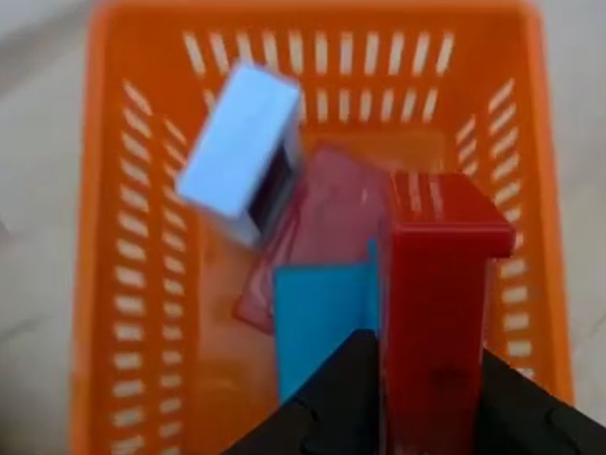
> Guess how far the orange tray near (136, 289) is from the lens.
14.6 centimetres
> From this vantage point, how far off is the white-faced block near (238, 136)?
12.4 centimetres
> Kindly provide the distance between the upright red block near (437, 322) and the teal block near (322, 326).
6.8 centimetres
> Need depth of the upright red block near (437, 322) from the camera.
7.0 centimetres
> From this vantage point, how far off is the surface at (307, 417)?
6.7 centimetres
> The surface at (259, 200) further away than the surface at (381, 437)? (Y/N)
Y
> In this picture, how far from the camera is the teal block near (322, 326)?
13.5 centimetres
